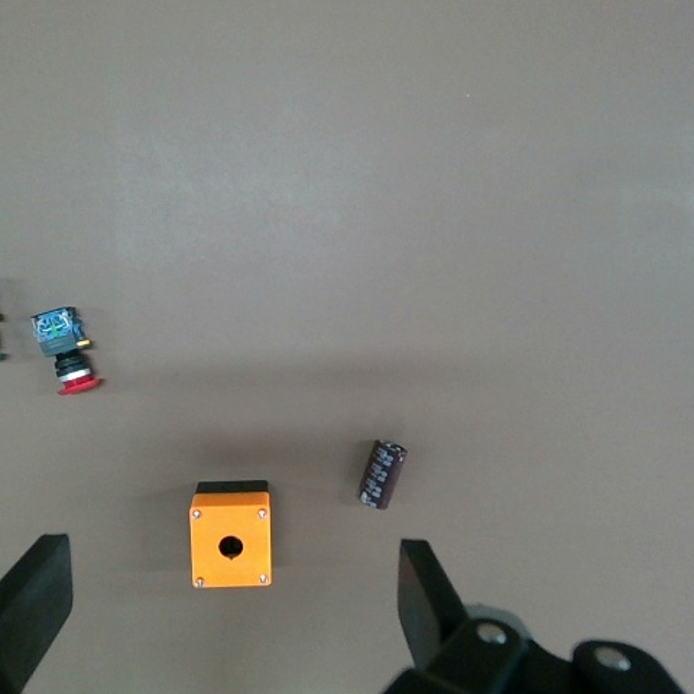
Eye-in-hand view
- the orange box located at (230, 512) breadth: 7 centimetres.
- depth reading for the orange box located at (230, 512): 50 centimetres.
